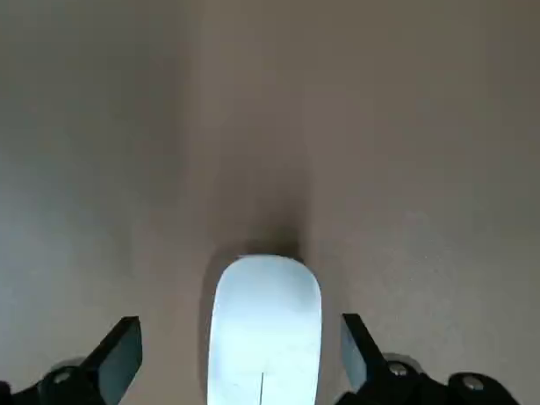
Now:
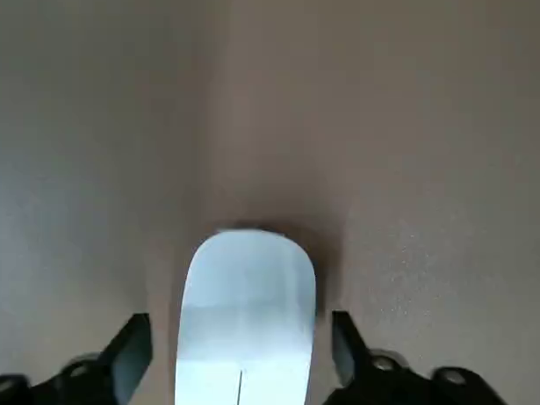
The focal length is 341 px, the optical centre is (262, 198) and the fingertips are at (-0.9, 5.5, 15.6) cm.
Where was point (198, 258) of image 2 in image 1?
[223, 281]
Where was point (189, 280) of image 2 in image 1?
[217, 302]
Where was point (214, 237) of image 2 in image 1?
[236, 262]
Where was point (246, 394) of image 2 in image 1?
[267, 392]
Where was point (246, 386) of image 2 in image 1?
[267, 386]
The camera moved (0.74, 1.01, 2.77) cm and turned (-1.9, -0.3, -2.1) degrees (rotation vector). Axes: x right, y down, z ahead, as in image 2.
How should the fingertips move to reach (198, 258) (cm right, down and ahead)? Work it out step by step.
In image 1: (223, 281)
Lens distortion: small
With the camera's turn undone = (223, 281) rotated by (1.9, 0.3, 2.1) degrees = (222, 268)
Parallax in x = 222 - 198 = 24 px
Pixels from centre = 222 - 262 = -40 px
Depth = (focal length * move right - pixels from centre * move ahead) / parallax = (341 * 0.74 - (-40) * 2.77) / 24 = (252.34 - (-110.8)) / 24 = 363.14 / 24 = 15.1 cm
Right of the camera = (x - centre x) * depth / focal length = (198 - 262) * 15.1 / 341 = -2.8 cm
Down from the camera = (y - centre y) * depth / focal length = (258 - 198) * 15.1 / 341 = 2.7 cm
Offset = (right, down, depth) - fingertips = (-2.8, 2.7, 15.1) - (-0.9, 5.5, 15.6) = (-1.9, -2.8, -0.5) cm
Between the fingers? no
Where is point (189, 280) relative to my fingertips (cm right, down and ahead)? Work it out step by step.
In image 1: (217, 302)
Lens distortion: small
With the camera's turn undone = (217, 302) rotated by (1.9, 0.3, 2.1) degrees = (216, 288)
Parallax in x = 216 - 189 = 27 px
Pixels from centre = 216 - 262 = -46 px
Depth = (focal length * move right - pixels from centre * move ahead) / parallax = (341 * 0.74 - (-46) * 2.77) / 27 = (252.34 - (-127.42)) / 27 = 379.76 / 27 = 14.1 cm
Right of the camera = (x - centre x) * depth / focal length = (189 - 262) * 14.1 / 341 = -3.0 cm
Down from the camera = (y - centre y) * depth / focal length = (280 - 198) * 14.1 / 341 = 3.4 cm
Offset = (right, down, depth) - fingertips = (-3.0, 3.4, 14.1) - (-0.9, 5.5, 15.6) = (-2.1, -2.1, -1.5) cm
Between the fingers? no
